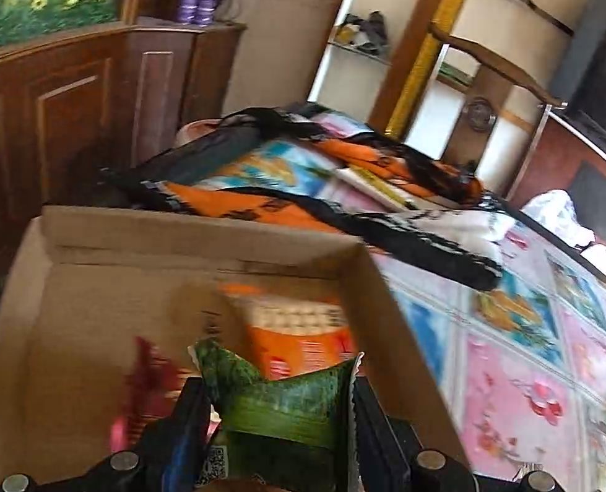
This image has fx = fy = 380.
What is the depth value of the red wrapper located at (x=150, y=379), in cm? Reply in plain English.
From where the picture was taken, the red wrapper located at (x=150, y=379) is about 13.3 centimetres away.
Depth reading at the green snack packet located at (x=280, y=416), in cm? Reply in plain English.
The z-distance from the camera to the green snack packet located at (x=280, y=416) is 9.0 centimetres.
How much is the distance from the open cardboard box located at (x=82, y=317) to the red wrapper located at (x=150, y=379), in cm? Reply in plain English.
The open cardboard box located at (x=82, y=317) and the red wrapper located at (x=150, y=379) are 7.2 centimetres apart.
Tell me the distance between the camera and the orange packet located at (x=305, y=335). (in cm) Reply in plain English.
The orange packet located at (x=305, y=335) sits 19.1 centimetres from the camera.
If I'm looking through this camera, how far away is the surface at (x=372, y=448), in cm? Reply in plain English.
The surface at (x=372, y=448) appears at a camera distance of 8.2 centimetres.
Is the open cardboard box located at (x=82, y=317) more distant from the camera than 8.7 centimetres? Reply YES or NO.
YES
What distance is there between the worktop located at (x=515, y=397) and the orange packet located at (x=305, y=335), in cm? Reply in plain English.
A string stretched from the worktop located at (x=515, y=397) to the orange packet located at (x=305, y=335) would measure 19.0 centimetres.
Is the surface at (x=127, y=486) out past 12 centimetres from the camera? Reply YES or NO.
NO
